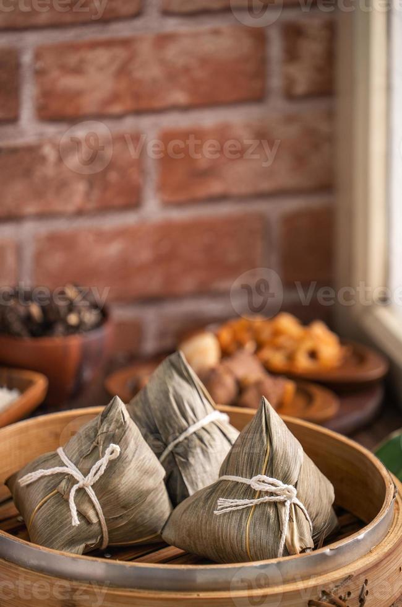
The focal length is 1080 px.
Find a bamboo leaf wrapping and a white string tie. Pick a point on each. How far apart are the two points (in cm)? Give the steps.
Bamboo leaf wrapping: pixel (258, 518), depth ≈ 51.5 cm
White string tie: pixel (80, 483), depth ≈ 53.2 cm
Offset in the image plane ≈ 8.8 cm
Depth offset = 53.2 - 51.5 = 1.7 cm
Total distance = √(offset in the image plane² + depth offset²) = √(8.8² + 1.7²) = 9.0 cm
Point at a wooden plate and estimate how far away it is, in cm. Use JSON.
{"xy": [299, 408], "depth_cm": 74.8}
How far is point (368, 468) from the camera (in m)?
0.55
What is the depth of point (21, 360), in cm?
76.7
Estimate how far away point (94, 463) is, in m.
0.53
